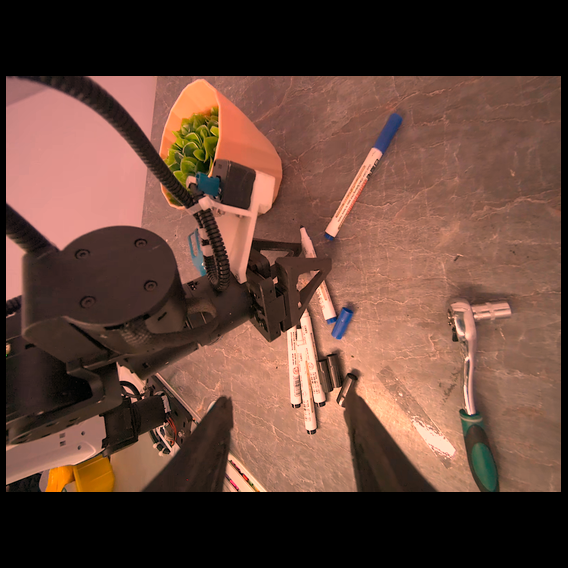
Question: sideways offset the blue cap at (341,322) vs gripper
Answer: Right by 6.4 centimeters

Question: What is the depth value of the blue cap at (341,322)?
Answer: Approximately 27.0 centimeters

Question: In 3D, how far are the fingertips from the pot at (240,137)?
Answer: Approximately 26.1 centimeters

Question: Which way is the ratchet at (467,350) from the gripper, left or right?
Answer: Right

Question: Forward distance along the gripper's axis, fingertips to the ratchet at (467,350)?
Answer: Approximately 8.3 centimeters

